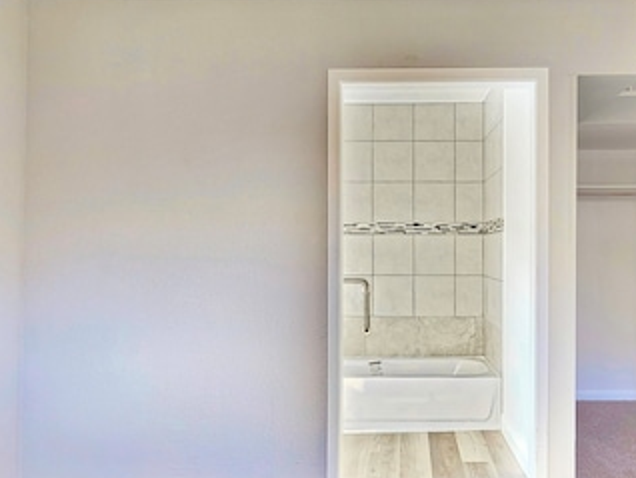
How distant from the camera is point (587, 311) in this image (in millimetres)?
4713

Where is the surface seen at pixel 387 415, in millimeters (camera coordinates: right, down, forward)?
(477, 1195, 3892)

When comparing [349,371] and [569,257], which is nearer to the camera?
[569,257]

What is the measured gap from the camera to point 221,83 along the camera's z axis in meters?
2.88

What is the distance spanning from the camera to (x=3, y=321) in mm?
2832

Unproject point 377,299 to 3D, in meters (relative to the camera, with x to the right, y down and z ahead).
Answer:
(0.51, 0.51, 4.84)

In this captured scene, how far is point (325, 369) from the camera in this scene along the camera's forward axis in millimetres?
2715

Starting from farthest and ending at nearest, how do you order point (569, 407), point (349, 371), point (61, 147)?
point (349, 371)
point (61, 147)
point (569, 407)

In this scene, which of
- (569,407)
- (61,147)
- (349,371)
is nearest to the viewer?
(569,407)

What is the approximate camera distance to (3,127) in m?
2.87

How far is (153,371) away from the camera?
2.85 metres

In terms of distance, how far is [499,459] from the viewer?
3257 millimetres

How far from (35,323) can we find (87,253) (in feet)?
1.32

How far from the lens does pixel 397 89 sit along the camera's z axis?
2.80 metres

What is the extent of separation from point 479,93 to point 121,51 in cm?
250

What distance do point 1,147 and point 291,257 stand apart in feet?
4.32

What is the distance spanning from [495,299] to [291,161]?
2.11 metres

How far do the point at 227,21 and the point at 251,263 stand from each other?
1.11m

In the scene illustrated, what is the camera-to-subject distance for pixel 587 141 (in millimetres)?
4335

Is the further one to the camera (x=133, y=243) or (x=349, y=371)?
(x=349, y=371)

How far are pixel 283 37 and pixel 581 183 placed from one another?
2951 mm

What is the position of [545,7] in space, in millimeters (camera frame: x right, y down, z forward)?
(1032, -1036, 2644)
